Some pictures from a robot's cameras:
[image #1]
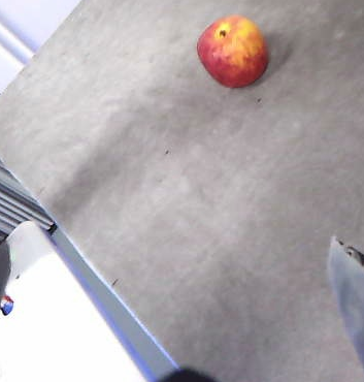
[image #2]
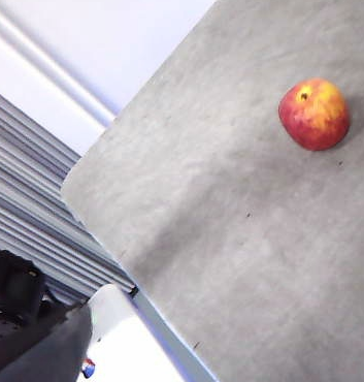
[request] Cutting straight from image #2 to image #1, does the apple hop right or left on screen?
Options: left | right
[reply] left
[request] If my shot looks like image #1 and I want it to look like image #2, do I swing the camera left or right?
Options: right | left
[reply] left
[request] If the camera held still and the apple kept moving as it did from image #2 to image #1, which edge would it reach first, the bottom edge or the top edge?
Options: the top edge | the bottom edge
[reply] the top edge
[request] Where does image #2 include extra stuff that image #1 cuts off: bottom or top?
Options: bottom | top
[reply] top
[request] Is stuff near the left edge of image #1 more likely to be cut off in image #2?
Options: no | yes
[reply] no
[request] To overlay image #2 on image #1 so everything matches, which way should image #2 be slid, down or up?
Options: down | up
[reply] up
